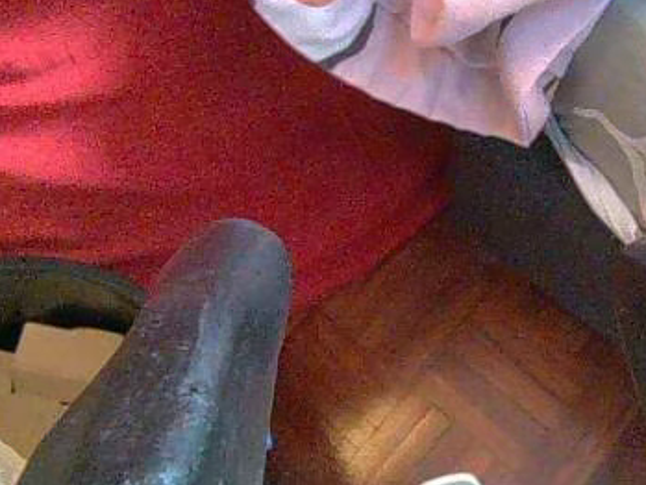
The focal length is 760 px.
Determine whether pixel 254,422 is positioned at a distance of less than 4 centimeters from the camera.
No

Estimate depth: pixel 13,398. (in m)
0.541 meters

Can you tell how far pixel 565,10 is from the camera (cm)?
34.1 centimeters

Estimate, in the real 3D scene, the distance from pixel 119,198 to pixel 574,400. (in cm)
44.3 centimeters

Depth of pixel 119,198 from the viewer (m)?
0.465 meters

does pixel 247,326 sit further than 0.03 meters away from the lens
Yes

